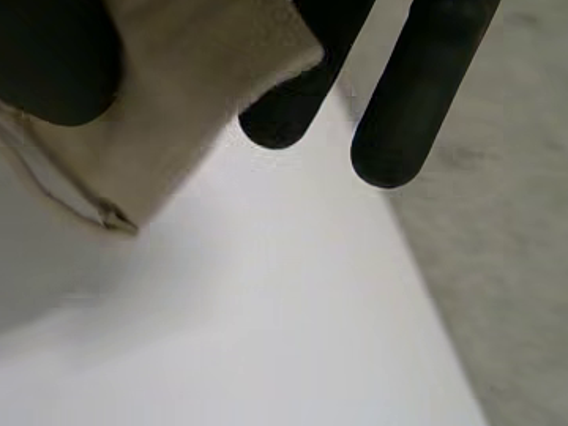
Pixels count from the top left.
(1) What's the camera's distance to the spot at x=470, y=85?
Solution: 55.0 centimetres
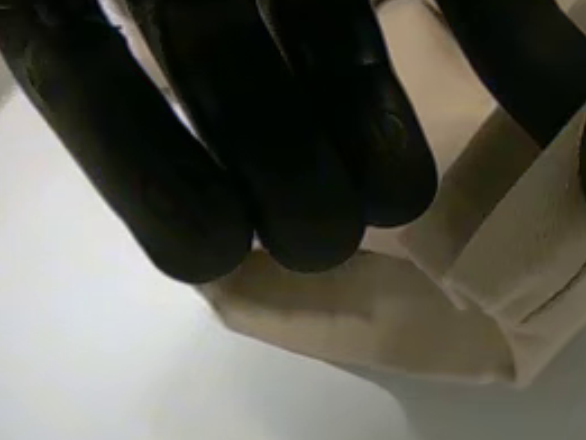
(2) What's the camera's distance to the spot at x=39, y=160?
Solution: 53.2 centimetres
